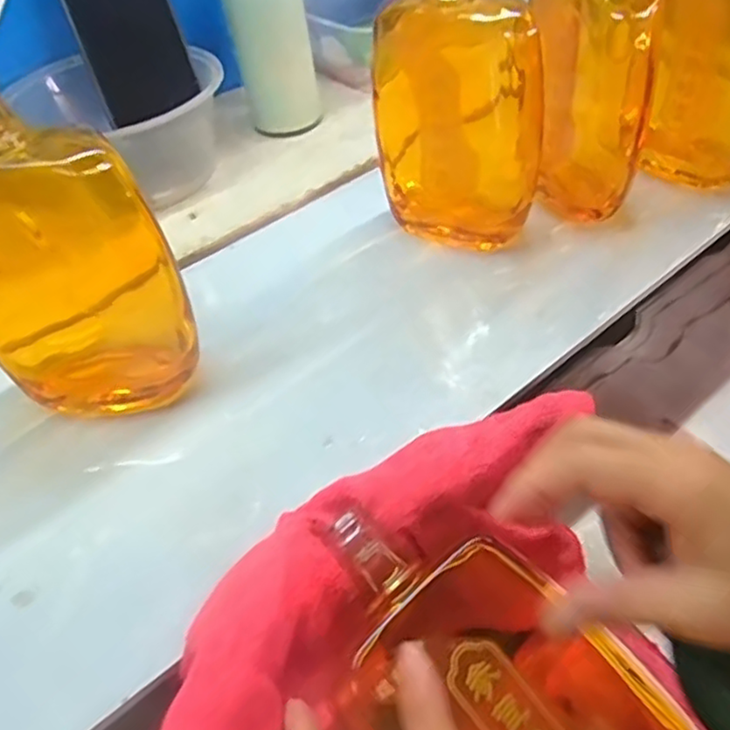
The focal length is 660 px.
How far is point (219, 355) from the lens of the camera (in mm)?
457

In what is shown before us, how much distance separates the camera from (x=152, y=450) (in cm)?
43.5

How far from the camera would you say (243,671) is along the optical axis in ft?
0.848

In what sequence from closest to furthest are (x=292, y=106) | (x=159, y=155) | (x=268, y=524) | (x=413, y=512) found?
(x=413, y=512), (x=268, y=524), (x=159, y=155), (x=292, y=106)

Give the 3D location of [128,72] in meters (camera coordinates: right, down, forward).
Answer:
(-0.178, -0.221, 0.498)

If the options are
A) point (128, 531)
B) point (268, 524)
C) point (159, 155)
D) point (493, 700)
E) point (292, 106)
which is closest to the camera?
point (493, 700)

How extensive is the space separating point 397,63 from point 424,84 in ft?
0.067

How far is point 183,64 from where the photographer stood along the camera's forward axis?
0.511 m

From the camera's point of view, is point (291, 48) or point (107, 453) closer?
point (107, 453)

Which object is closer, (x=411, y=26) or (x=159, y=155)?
(x=411, y=26)

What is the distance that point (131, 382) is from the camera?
397 mm

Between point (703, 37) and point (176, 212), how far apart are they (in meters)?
0.397

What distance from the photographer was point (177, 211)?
0.521 m

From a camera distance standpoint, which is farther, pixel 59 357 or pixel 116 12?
pixel 116 12

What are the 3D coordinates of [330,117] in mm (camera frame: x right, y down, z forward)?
(-31, -223, 591)

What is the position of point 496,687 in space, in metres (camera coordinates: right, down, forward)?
(0.051, 0.125, 0.260)

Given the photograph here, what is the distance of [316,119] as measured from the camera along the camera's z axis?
596mm

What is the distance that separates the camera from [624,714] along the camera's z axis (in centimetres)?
30.0

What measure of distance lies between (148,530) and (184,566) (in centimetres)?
3.2

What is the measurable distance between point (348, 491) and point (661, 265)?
0.976 ft

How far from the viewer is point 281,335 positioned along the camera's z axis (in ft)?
1.545

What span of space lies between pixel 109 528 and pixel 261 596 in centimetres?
18.0

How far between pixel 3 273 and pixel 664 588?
0.354m
